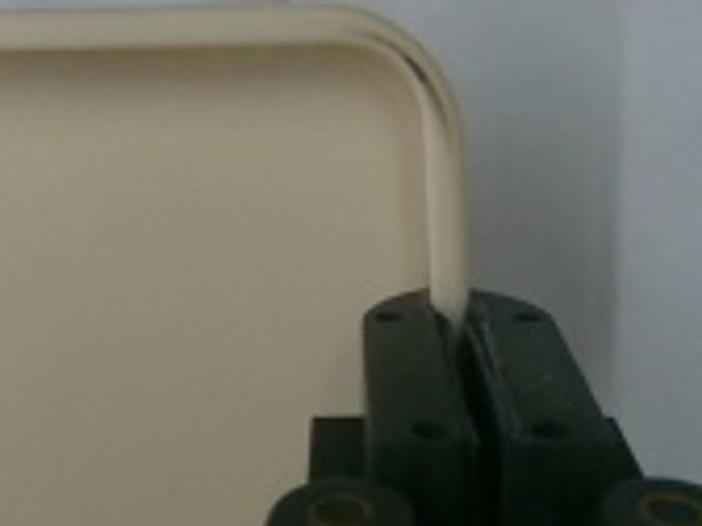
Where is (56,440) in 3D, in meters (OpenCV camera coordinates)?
(-0.043, 0.026, 0.132)

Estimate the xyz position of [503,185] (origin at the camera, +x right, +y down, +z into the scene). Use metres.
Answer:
(0.024, -0.012, 0.140)

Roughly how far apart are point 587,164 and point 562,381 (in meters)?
0.060

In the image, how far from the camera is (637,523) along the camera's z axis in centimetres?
6.7

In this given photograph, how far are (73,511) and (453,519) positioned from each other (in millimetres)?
78

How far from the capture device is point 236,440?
0.426ft

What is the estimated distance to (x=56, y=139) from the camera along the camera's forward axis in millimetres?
123

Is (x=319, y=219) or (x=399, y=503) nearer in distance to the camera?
(x=399, y=503)

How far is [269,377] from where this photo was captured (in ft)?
0.416

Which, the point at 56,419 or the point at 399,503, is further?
the point at 56,419

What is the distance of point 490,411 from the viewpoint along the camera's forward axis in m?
0.082

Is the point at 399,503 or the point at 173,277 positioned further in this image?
the point at 173,277

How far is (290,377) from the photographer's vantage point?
0.126 m

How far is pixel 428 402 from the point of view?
0.270 ft

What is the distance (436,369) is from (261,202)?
0.043 metres

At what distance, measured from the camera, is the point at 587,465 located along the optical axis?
74mm

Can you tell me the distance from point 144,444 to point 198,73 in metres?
0.053

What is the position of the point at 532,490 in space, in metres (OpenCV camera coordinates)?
(0.015, 0.019, 0.075)

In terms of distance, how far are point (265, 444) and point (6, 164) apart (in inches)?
2.05

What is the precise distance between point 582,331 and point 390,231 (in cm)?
3.6

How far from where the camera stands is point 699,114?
0.434 feet
